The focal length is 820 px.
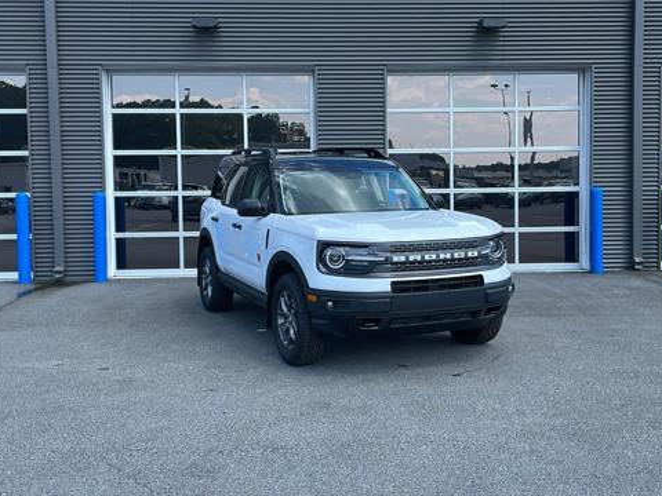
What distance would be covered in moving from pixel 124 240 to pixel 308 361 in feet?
22.3

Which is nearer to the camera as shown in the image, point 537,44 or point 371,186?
point 371,186

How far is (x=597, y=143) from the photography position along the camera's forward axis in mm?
12899

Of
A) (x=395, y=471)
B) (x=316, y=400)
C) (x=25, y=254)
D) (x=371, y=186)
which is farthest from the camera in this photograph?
(x=25, y=254)

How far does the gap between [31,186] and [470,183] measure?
6827mm

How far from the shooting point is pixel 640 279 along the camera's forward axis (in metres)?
12.0

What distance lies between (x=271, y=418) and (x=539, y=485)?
6.48 feet

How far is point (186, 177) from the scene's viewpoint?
12939 millimetres

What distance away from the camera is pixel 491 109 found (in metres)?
13.1

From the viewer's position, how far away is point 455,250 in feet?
21.9

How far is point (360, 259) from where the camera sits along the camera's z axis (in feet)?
21.4

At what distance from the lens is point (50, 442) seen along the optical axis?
5171 mm

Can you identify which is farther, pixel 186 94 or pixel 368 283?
pixel 186 94

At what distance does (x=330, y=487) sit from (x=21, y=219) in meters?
9.15

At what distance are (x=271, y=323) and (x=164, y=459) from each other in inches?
110

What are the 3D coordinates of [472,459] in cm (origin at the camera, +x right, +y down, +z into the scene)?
(83, 124, 479)

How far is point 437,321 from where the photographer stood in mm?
6576

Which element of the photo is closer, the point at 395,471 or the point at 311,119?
the point at 395,471

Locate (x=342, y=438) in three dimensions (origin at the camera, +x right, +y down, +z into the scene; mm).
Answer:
(75, 1210, 5191)

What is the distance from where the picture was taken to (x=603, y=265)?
12913 millimetres

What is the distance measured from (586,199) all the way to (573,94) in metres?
1.71

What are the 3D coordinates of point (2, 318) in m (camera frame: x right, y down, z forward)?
(-3.81, 0.82, 9.57)

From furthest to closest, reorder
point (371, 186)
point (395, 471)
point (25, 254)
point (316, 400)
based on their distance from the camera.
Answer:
1. point (25, 254)
2. point (371, 186)
3. point (316, 400)
4. point (395, 471)
